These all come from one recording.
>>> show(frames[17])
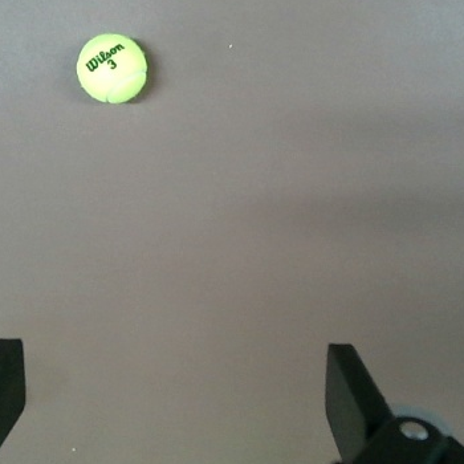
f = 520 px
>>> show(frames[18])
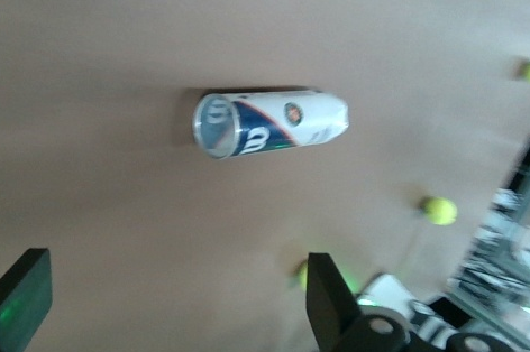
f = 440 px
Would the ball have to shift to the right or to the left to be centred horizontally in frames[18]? left
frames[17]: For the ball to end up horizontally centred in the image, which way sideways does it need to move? right
